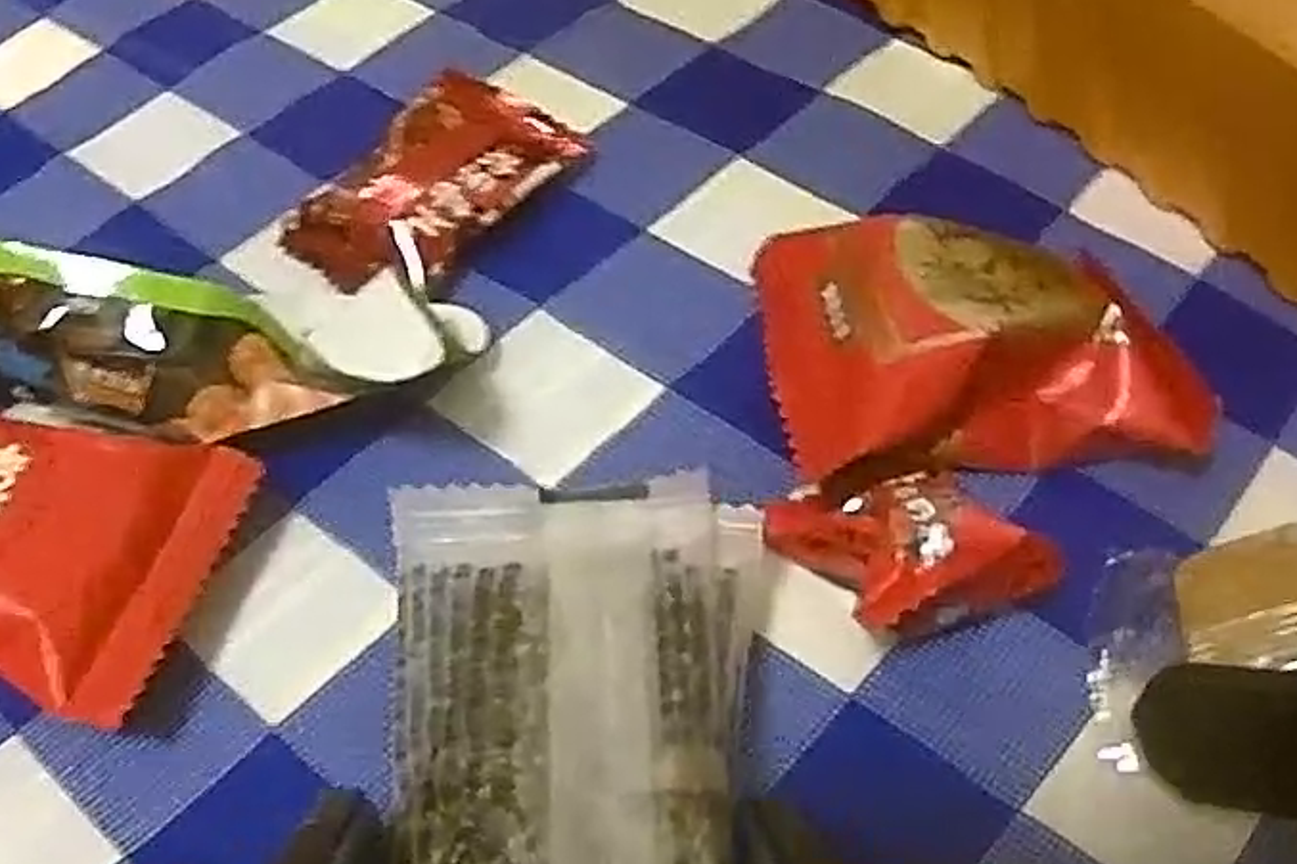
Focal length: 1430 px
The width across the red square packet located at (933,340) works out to 1.4 in.
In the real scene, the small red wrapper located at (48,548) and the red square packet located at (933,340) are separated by 5.0 in, point to point.
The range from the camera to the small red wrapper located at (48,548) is 7.4 in.
